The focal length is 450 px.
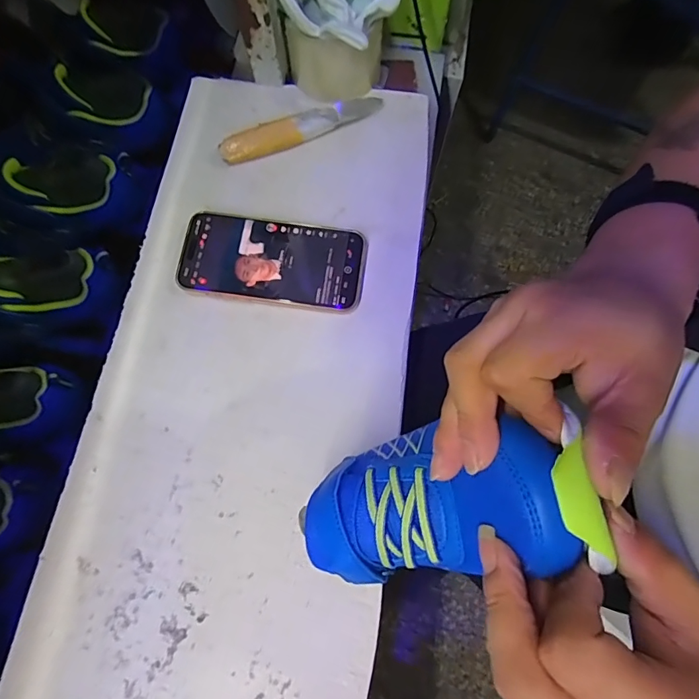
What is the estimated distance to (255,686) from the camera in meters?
0.344

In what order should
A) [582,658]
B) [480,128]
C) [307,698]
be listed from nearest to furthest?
1. [582,658]
2. [307,698]
3. [480,128]

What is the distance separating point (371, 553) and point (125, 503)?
23.4 cm

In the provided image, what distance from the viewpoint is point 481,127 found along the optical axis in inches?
58.65

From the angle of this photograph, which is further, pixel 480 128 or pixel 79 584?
pixel 480 128

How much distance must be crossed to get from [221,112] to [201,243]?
0.511 ft

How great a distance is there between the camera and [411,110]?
46.1 cm

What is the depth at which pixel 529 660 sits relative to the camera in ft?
0.549

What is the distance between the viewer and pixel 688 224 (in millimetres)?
248

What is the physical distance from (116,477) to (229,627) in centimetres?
14.9

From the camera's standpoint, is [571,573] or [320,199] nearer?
[571,573]

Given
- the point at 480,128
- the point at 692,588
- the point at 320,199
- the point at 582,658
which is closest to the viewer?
the point at 582,658

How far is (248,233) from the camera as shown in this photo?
409 mm

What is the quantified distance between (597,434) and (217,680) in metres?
0.330

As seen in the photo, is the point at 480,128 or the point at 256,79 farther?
the point at 480,128

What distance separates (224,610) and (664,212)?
405mm

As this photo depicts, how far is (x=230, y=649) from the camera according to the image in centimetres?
35.0

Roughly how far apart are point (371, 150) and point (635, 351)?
33.5 cm

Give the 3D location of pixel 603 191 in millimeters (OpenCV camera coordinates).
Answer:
(876, -550, 1529)

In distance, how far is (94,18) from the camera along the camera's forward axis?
1.537ft

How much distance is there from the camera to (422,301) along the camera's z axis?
1244mm

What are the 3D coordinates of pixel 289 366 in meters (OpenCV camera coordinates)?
(-0.054, 0.013, 0.399)

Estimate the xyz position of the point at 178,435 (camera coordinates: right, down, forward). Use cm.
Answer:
(-14.6, 7.2, 38.4)
